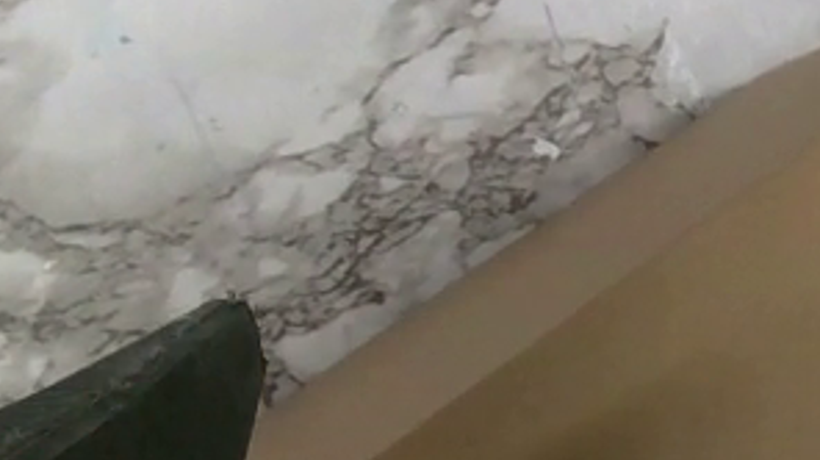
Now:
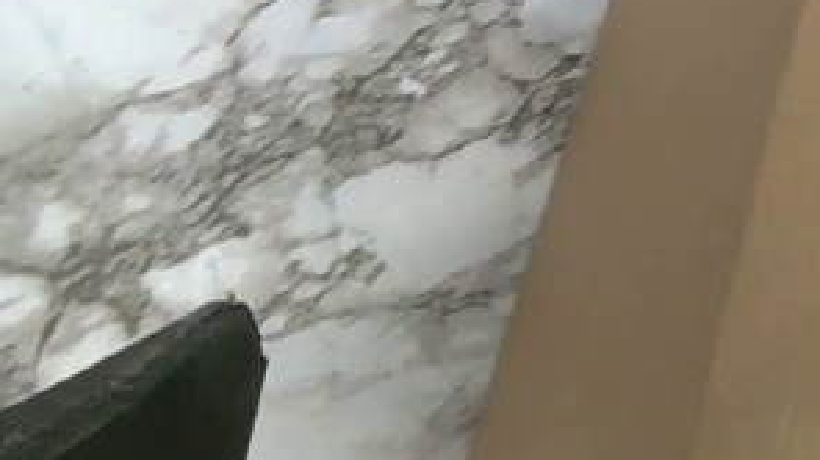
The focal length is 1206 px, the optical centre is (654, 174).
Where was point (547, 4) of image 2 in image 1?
[678, 65]
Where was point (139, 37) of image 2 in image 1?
[275, 95]
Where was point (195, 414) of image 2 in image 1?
on the gripper
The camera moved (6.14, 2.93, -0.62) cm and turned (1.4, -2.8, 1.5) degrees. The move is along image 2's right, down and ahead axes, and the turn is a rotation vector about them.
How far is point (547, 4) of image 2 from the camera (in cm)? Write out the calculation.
In image 1: (678, 65)
Lens distortion: small
Without the rotation = (678, 65) rotated by (-1.4, 2.8, -1.5) degrees = (734, 93)
Shift in x = 734 - 547 = 187 px
Pixels from centre = 734 - 654 = 80 px
Depth = (focal length * move right - pixels from centre * move ahead) / shift = (1206 * 6.14 - 80 * (-0.62)) / 187 = (7404.84 - (-49.6)) / 187 = 7454.44 / 187 = 39.9 cm
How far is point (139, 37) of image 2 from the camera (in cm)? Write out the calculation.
In image 1: (275, 95)
Lens distortion: small
Without the rotation = (275, 95) rotated by (-1.4, 2.8, -1.5) degrees = (338, 134)
Shift in x = 338 - 139 = 199 px
Pixels from centre = 338 - 654 = -316 px
Depth = (focal length * move right - pixels from centre * move ahead) / shift = (1206 * 6.14 - (-316) * (-0.62)) / 199 = (7404.84 - 195.92) / 199 = 7208.92 / 199 = 36.2 cm
